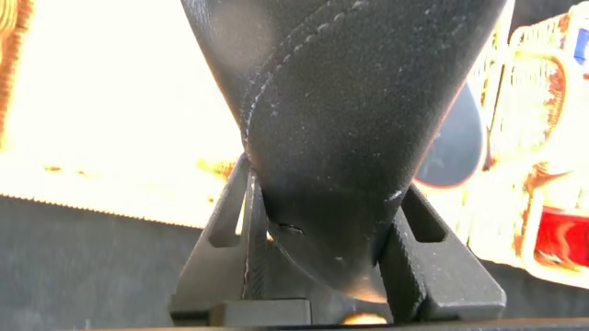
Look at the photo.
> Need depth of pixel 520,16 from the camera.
376 millimeters
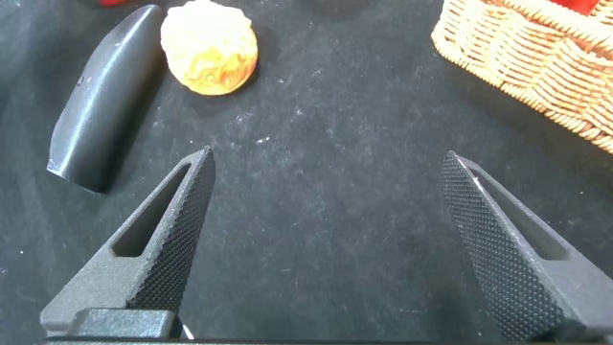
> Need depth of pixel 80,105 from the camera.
257 millimeters
